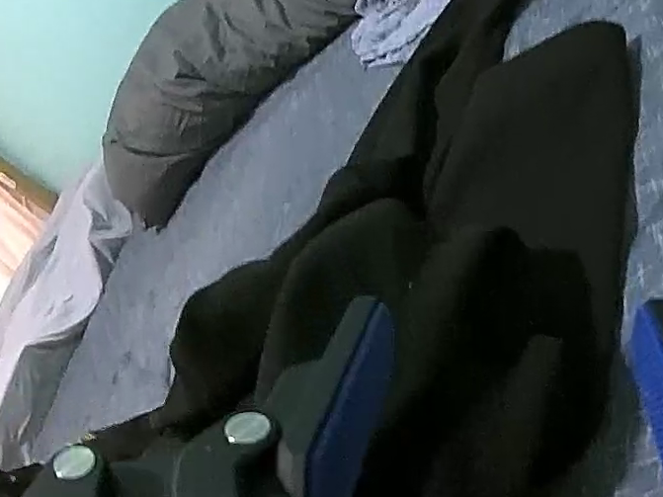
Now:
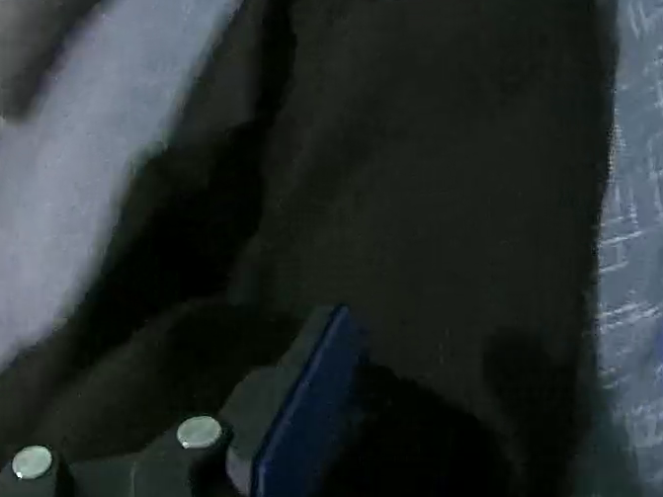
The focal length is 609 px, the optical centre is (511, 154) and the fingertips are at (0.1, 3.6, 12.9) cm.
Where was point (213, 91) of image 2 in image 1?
[380, 141]
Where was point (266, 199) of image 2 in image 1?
[427, 211]
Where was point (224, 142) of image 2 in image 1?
[394, 169]
